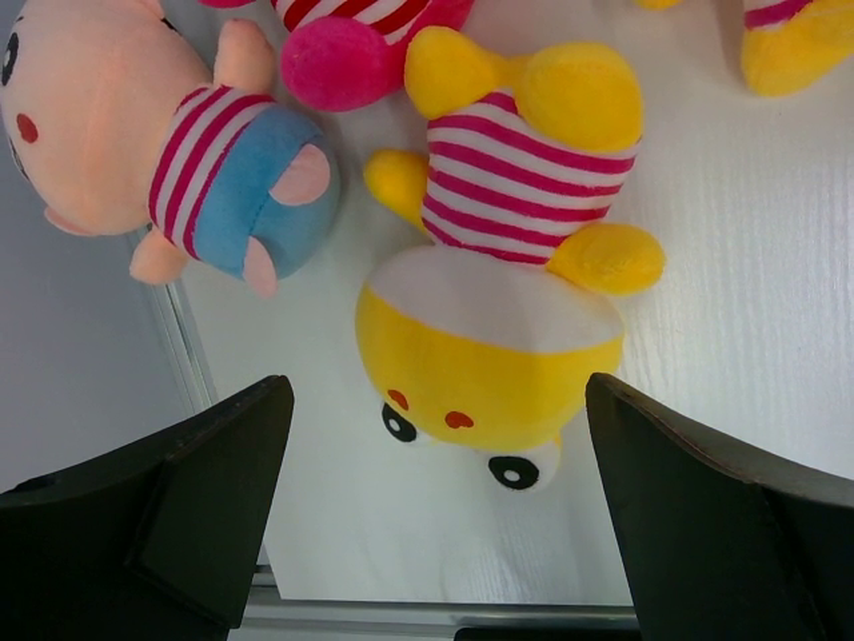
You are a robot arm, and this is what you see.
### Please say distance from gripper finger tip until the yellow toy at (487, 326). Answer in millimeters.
around 58 millimeters

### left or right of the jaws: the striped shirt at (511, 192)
right

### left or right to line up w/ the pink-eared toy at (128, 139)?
left

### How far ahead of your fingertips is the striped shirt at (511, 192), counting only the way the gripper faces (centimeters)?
around 8.5 centimeters

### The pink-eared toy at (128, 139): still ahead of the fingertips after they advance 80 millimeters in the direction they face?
yes

